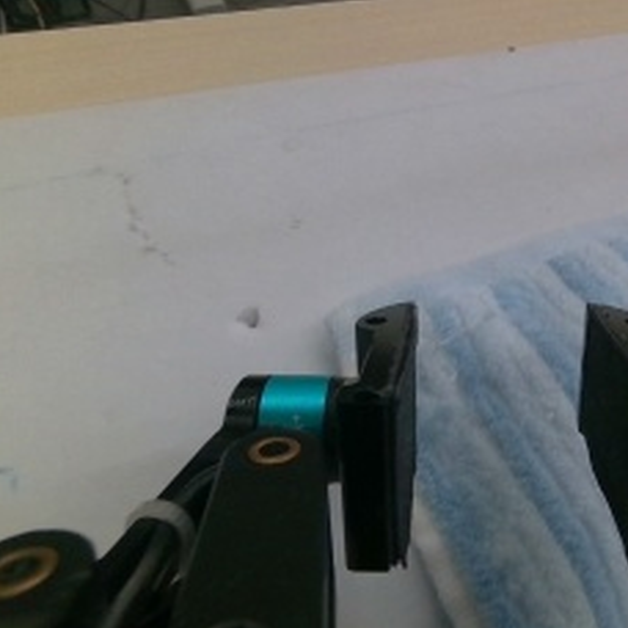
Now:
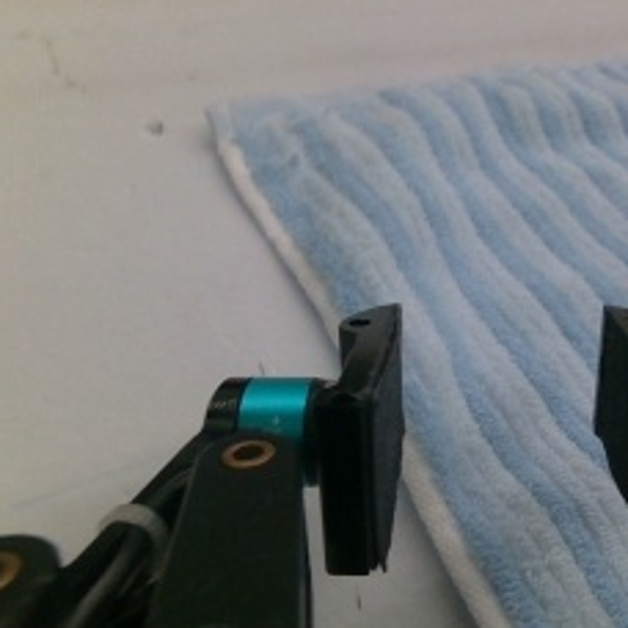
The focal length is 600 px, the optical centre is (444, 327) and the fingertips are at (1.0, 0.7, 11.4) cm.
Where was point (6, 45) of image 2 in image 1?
[78, 189]
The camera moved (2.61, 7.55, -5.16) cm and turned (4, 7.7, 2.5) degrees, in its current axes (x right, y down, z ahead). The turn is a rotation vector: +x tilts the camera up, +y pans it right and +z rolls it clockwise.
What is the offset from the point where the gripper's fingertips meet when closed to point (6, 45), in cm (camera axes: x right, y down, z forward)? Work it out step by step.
Same point in image 1: (78, 189)
Lens distortion: small
Without the rotation = (78, 189) rotated by (-4, -7.7, -2.5) degrees = (-43, 240)
Parallax in y = 240 - 45 = 195 px
Pixels from centre = 240 - 327 = -87 px
Depth = (focal length * move down - pixels from centre * move ahead) / parallax = (600 * 7.55 - (-87) * (-5.16)) / 195 = (4530 - 448.92) / 195 = 4081.08 / 195 = 20.9 cm
Right of the camera ~ -15.4 cm
Down from the camera ~ -10.0 cm
From the fingertips = (right, down, depth) - fingertips = (-15.4, -10.0, 20.9) - (1.0, 0.7, 11.4) = (-16.4, -10.7, 9.5) cm
If I closed now, would that point be between the fingertips? no
